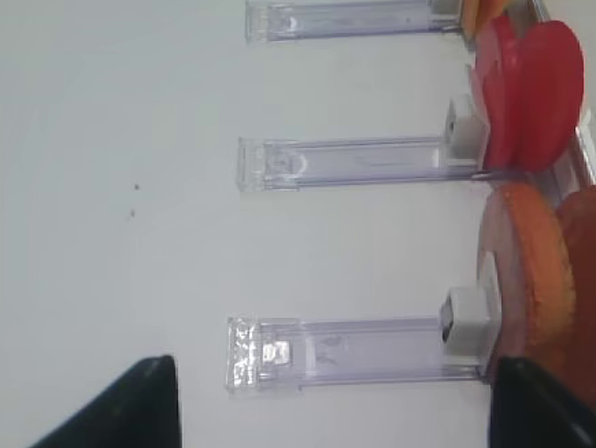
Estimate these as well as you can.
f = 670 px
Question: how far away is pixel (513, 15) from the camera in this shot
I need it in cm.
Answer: It's roughly 46.2 cm from the lens.

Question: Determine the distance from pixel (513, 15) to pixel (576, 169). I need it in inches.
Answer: About 5.5 in.

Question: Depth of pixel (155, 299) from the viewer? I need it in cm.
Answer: Looks like 36.7 cm.

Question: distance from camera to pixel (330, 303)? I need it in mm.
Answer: Pixel (330, 303) sits about 357 mm away.

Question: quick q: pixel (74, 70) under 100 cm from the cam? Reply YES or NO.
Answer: YES

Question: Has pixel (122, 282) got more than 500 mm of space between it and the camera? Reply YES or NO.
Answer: NO

